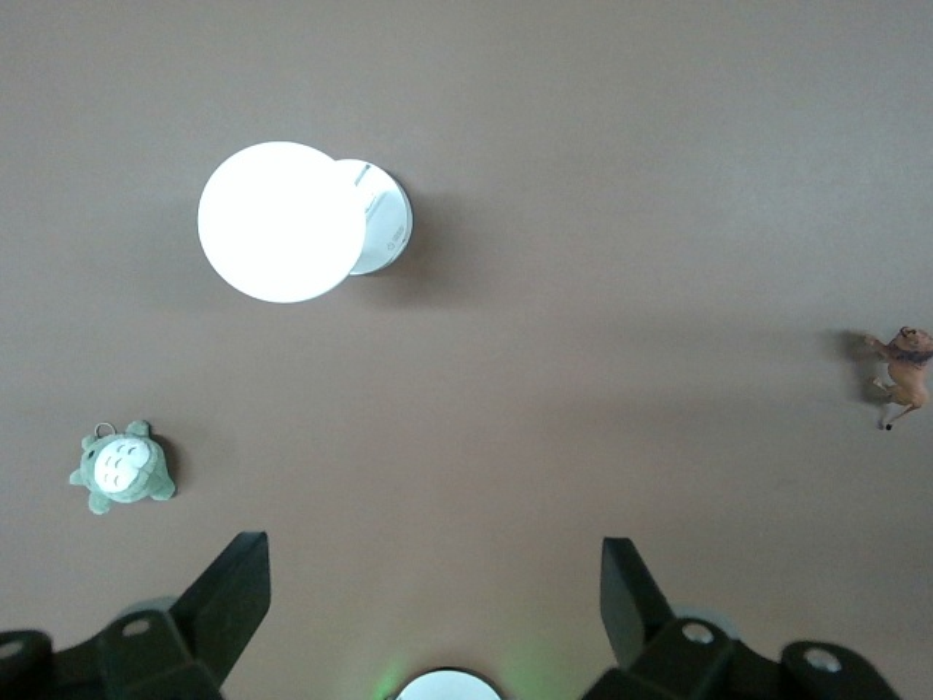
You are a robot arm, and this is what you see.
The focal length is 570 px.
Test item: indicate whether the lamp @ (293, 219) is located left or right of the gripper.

Relative to the end effector, the lamp @ (293, 219) falls on the left.

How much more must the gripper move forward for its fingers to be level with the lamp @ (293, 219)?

The gripper's remaining advance to be level with the lamp @ (293, 219) is 246 millimeters.

